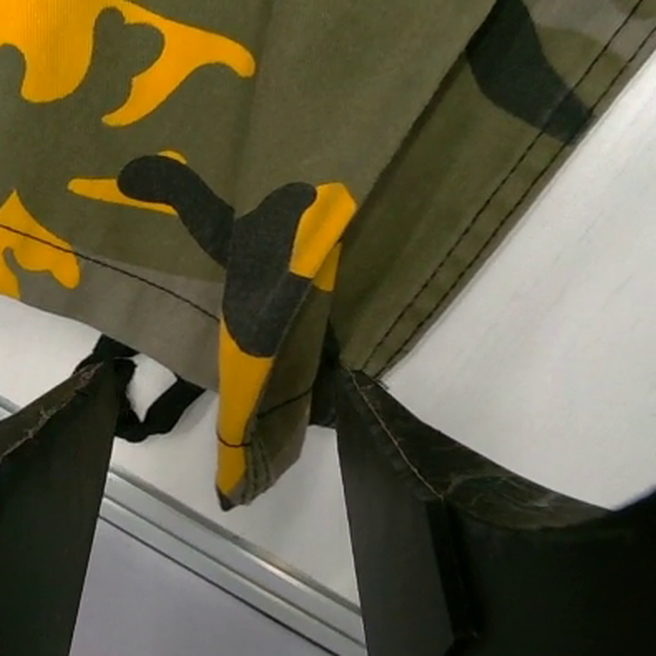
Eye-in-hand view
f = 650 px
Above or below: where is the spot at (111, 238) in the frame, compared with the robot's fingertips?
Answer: above
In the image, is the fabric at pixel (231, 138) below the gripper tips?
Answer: no
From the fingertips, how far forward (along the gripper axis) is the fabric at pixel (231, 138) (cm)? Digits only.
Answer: 7
